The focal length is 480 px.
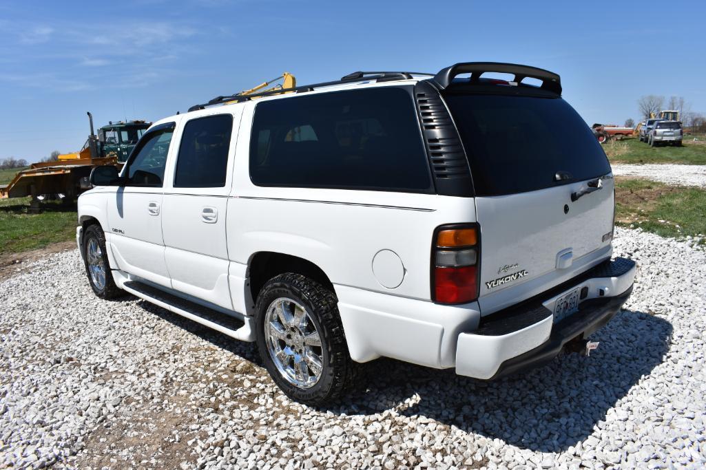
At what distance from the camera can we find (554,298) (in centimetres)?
291

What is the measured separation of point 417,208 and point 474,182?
12.5 inches

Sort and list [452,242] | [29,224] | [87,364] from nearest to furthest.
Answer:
[452,242] → [87,364] → [29,224]

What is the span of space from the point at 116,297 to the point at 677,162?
23421 millimetres

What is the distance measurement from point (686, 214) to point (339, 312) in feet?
28.9

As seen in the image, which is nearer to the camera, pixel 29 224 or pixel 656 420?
pixel 656 420

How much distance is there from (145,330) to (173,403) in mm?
1622

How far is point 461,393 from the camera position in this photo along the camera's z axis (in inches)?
133

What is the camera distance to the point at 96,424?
3312mm

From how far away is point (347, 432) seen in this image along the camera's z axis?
120 inches

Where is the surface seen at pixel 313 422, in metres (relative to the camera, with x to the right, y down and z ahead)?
(-0.26, 1.24, 3.16)

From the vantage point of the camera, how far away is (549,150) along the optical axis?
301 centimetres

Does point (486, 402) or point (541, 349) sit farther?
point (486, 402)

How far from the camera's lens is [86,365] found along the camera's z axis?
13.8 ft

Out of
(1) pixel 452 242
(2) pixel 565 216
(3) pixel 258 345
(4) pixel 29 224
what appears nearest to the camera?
(1) pixel 452 242

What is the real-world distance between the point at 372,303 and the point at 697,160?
24.5m

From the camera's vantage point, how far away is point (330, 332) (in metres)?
2.99

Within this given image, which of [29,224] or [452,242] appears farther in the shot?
[29,224]

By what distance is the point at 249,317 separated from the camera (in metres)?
3.61

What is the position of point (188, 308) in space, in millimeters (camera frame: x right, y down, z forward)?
(-1434, 642, 4188)

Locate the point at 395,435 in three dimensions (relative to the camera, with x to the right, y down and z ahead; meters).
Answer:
(0.26, 1.25, 2.98)

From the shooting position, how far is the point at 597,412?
3094 mm

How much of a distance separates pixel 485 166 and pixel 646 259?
195 inches
